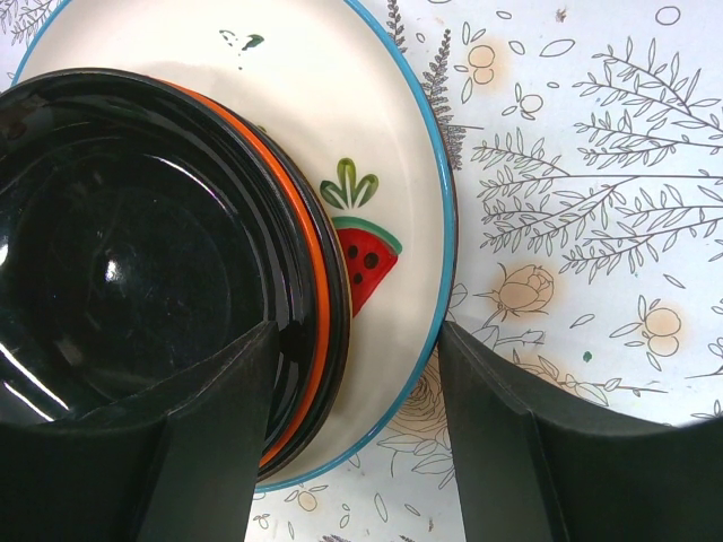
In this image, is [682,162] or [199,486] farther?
[682,162]

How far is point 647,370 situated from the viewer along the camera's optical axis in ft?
0.49

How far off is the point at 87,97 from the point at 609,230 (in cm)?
17.4

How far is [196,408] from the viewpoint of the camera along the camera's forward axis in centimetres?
7.8

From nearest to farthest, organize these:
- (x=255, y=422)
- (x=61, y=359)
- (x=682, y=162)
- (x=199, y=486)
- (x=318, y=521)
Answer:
(x=199, y=486)
(x=255, y=422)
(x=682, y=162)
(x=61, y=359)
(x=318, y=521)

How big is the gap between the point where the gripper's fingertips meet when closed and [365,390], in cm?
2.4

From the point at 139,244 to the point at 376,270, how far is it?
0.09 m

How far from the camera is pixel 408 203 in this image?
14.4 centimetres

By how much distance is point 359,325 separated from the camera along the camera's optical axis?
0.16 meters

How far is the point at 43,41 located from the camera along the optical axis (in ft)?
0.57

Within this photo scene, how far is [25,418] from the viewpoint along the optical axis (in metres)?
0.17

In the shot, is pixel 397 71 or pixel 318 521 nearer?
pixel 397 71

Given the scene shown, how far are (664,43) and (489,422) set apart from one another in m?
0.13

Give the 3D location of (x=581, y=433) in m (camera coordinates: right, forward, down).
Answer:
(0.027, 0.055, 0.020)

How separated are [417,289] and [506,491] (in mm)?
76

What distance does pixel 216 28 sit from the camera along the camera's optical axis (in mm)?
162

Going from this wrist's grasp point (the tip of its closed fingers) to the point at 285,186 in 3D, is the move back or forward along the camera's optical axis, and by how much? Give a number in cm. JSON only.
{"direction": "back", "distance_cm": 2.0}

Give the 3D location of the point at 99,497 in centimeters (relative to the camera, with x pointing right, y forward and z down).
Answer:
(-3.2, 5.4, 2.7)

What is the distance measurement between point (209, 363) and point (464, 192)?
0.11m

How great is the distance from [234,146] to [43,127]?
0.242ft

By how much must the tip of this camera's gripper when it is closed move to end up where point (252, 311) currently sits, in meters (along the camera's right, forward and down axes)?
(-0.036, 0.001, -0.007)

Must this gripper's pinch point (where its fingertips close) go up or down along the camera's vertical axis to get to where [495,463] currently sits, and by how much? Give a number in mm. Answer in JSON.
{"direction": "down", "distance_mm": 17}

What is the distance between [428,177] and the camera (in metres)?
0.14

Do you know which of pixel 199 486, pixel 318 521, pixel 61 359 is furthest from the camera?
pixel 318 521

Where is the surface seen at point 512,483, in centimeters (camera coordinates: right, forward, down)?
(2.6, 7.5, 3.5)

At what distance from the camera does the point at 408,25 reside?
0.16 m

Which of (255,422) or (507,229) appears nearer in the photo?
(255,422)
